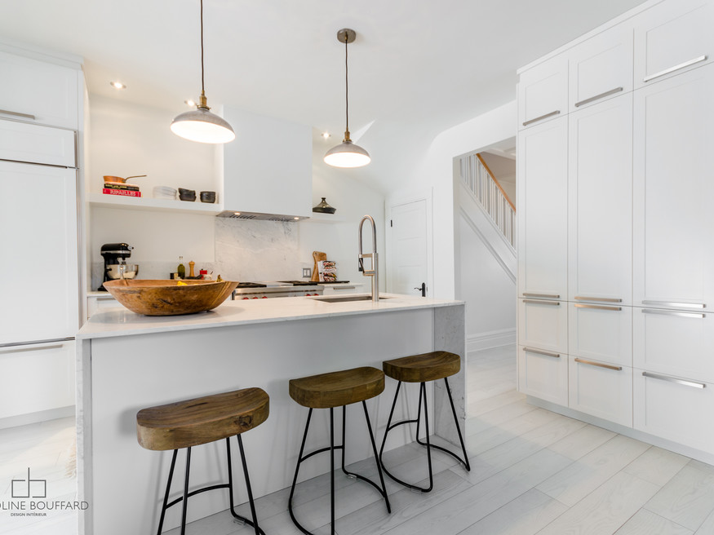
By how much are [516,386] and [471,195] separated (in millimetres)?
2613

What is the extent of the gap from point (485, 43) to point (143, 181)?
3.42 meters

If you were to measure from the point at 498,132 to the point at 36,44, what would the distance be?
3.89 metres

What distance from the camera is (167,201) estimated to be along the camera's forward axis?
3.32m

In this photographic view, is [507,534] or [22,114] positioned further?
[22,114]

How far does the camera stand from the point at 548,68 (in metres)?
2.63

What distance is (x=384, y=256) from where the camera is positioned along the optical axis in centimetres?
521

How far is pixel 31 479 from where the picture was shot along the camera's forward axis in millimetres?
1839

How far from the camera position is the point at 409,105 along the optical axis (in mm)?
3449

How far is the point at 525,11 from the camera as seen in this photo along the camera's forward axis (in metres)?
2.19

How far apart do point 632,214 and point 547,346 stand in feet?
3.59

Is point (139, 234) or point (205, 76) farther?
point (139, 234)

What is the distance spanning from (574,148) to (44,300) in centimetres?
408

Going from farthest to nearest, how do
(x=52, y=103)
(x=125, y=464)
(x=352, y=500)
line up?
(x=52, y=103), (x=352, y=500), (x=125, y=464)

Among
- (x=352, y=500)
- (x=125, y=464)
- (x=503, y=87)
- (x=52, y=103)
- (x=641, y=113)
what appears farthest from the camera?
(x=503, y=87)

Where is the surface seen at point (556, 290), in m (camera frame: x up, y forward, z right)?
(-0.18, 2.60, 1.51)

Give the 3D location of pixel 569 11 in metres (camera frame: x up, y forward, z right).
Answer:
(1.63, 2.19, 1.35)

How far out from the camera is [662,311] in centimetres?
206

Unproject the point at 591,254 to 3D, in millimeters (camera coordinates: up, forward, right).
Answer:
(88, 2392, 1623)

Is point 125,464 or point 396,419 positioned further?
point 396,419

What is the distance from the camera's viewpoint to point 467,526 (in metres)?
1.48

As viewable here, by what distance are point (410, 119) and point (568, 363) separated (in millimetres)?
2783

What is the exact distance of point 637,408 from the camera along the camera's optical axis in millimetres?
2183
